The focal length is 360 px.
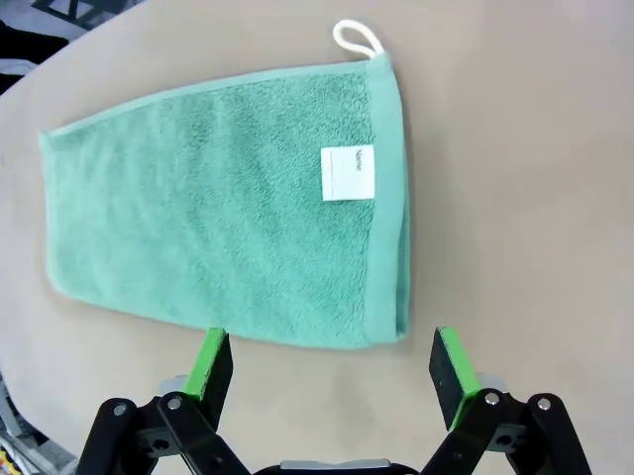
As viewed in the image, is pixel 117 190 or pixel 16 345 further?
pixel 16 345

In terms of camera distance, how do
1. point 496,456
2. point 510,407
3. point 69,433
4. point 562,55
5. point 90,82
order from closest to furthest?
1. point 510,407
2. point 562,55
3. point 496,456
4. point 90,82
5. point 69,433

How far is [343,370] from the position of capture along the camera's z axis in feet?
0.80

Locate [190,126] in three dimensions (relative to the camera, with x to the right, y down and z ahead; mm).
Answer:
(-93, -85, 240)

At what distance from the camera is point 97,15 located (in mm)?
1244

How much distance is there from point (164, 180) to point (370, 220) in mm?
160

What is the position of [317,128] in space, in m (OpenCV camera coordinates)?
(-0.001, -0.072, 0.216)

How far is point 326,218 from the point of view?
0.738ft

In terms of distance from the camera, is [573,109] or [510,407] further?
[573,109]

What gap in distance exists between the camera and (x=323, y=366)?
24.7cm

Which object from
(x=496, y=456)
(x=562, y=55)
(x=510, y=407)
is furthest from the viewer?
(x=496, y=456)

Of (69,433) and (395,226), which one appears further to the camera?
(69,433)

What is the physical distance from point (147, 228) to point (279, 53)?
171 mm

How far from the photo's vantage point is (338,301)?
0.23 m

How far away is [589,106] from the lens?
0.16 metres

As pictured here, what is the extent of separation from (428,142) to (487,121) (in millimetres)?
39

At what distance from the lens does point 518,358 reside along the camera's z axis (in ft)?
0.67

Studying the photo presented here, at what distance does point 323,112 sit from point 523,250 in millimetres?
149

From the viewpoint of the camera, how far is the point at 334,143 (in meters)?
0.21

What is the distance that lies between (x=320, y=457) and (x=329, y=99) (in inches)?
10.84

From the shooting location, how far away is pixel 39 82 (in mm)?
297

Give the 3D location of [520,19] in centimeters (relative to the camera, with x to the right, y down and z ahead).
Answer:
(12.4, -13.8, 16.5)

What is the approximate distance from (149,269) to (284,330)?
0.13m
